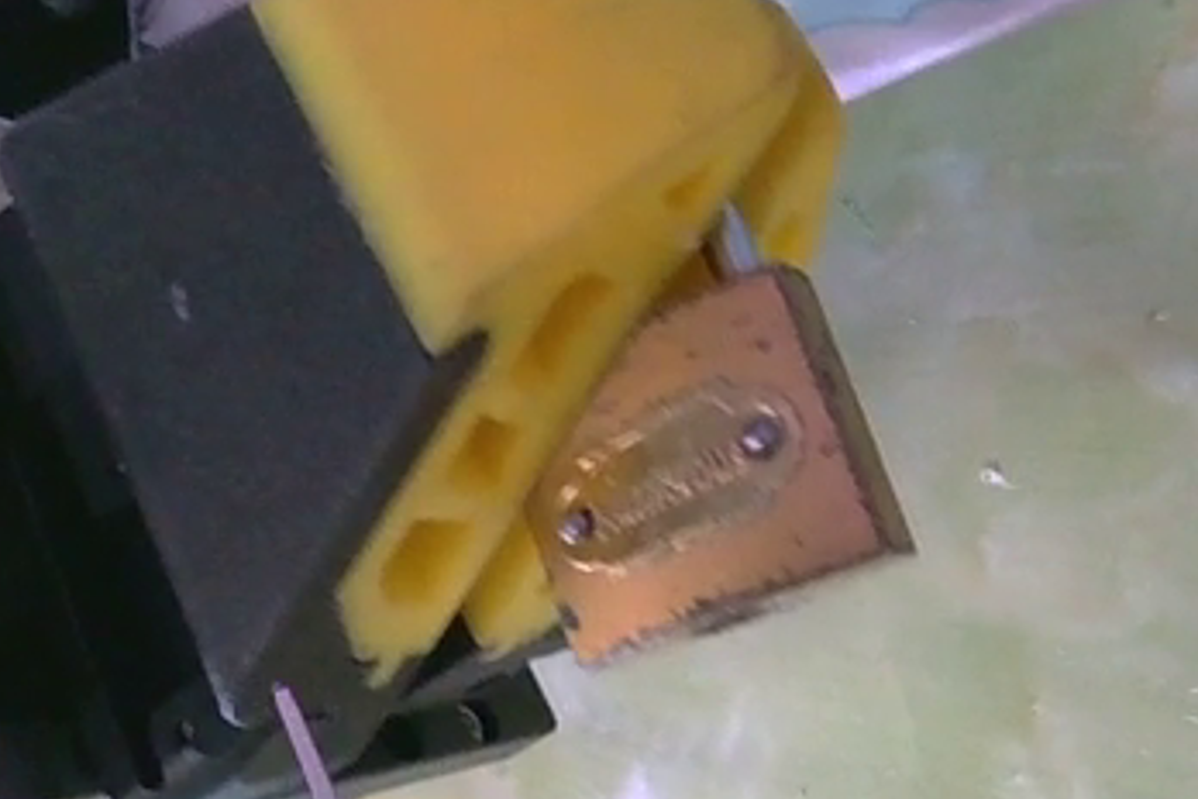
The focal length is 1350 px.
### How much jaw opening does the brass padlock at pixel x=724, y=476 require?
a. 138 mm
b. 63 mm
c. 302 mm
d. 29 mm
d.

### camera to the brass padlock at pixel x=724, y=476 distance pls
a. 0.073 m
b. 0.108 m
b.

